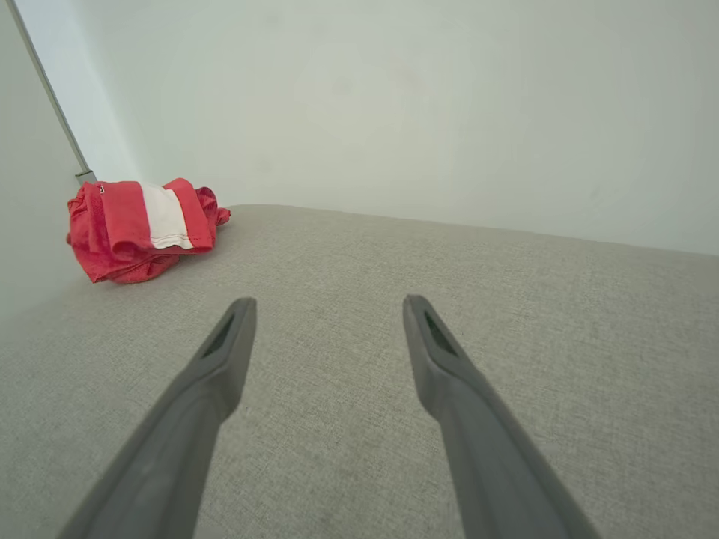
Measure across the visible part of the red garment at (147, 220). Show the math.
Real span: about 11.2 cm
Opposite edges: (146, 184), (151, 278)
Apparent span = sqrt((151 - 146)^2 + (278 - 184)^2) = 94 px
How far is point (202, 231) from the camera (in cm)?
41.9
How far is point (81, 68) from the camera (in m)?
0.942
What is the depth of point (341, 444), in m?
0.200
